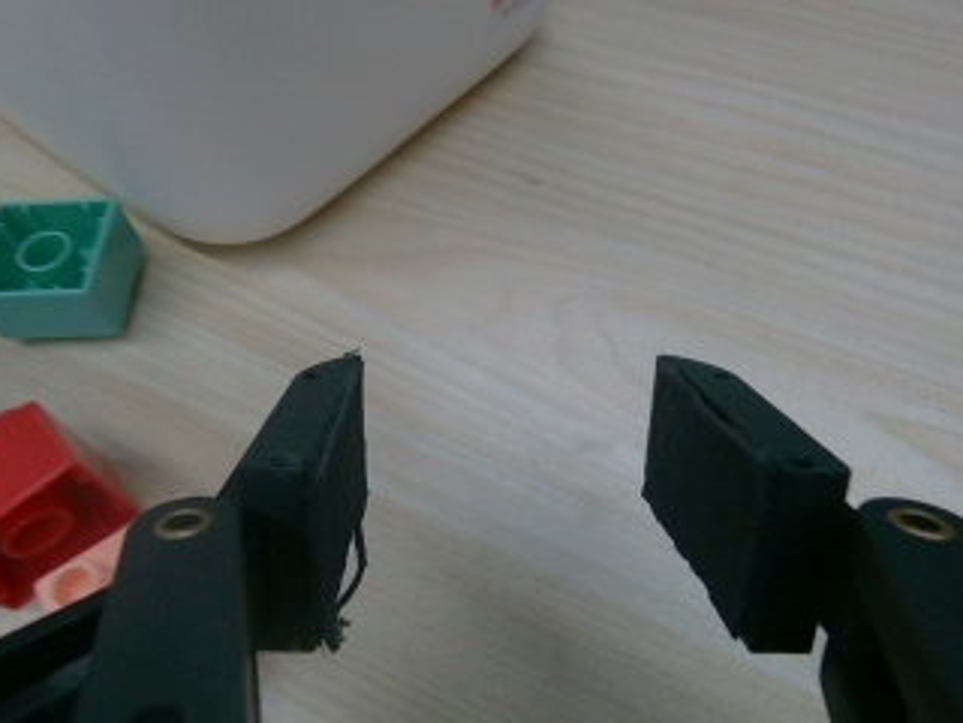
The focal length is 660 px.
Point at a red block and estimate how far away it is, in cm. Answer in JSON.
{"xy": [7, 504], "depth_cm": 11.8}
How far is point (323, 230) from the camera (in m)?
0.19
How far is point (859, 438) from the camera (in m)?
0.16
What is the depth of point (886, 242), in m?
0.19
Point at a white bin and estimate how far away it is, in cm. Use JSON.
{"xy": [188, 91], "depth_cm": 13.6}
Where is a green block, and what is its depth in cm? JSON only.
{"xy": [52, 269], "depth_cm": 16.1}
